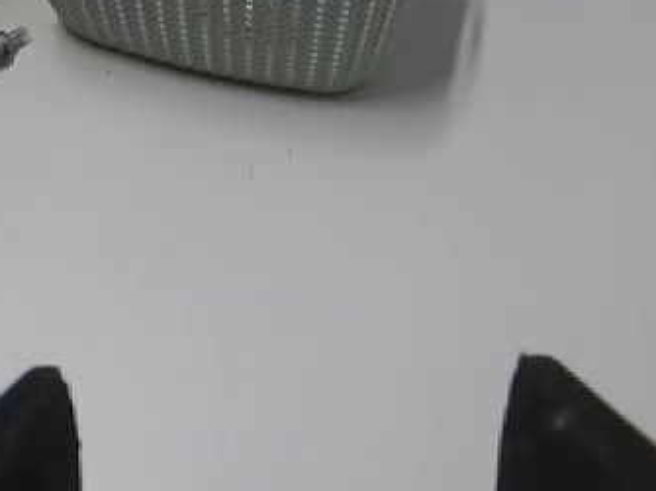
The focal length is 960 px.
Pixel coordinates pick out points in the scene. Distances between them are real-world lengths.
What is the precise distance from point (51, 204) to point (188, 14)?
10.9 centimetres

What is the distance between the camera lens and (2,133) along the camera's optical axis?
453 mm

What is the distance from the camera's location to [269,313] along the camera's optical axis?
405 millimetres

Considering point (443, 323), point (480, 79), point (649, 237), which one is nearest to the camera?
point (443, 323)

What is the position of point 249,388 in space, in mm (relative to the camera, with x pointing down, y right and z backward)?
(57, -31, -382)

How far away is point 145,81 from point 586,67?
0.768ft

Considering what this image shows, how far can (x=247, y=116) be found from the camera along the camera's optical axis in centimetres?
47.6

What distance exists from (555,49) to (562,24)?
2.3cm

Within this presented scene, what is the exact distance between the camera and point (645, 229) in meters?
0.452

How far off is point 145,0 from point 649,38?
0.280 meters

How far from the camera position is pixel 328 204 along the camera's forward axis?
0.445 m

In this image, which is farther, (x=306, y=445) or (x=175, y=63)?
(x=175, y=63)

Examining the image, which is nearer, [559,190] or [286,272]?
[286,272]

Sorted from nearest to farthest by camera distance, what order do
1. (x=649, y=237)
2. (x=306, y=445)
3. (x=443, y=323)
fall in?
1. (x=306, y=445)
2. (x=443, y=323)
3. (x=649, y=237)

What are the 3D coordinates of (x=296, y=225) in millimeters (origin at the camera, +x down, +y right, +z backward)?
(-9, -14, -435)

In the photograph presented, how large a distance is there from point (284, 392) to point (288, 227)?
0.275ft

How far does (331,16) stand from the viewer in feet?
1.429

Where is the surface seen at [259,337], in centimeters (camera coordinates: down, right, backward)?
(3.8, -2.8, -39.7)

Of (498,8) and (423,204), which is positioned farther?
(498,8)

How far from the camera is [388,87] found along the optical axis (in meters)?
0.498

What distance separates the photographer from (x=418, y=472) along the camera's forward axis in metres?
0.367

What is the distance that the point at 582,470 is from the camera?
94 millimetres
